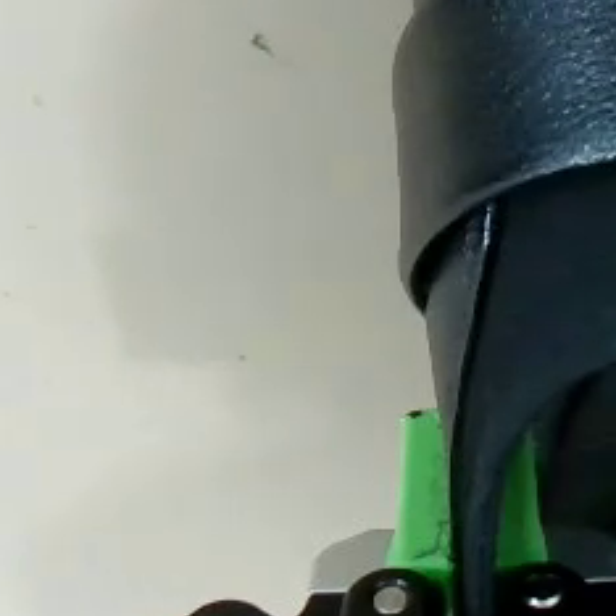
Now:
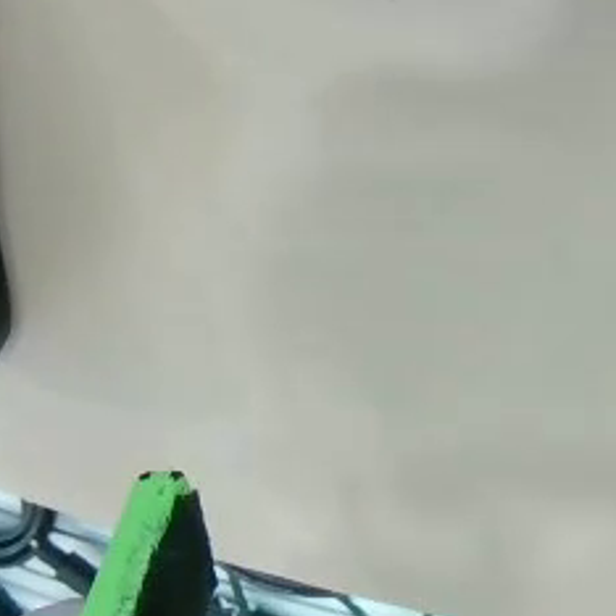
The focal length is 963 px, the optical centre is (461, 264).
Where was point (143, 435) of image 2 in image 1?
out of view
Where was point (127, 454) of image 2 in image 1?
out of view
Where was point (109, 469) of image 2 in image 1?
out of view
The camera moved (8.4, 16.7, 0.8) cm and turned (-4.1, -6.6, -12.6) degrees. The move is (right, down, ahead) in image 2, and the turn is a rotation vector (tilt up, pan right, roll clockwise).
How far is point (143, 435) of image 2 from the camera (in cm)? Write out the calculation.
Match in image 1: out of view, so can't triangulate
Depth ≈ 32.6 cm
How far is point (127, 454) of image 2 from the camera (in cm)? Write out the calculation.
Match in image 1: out of view, so can't triangulate
Depth ≈ 33.3 cm
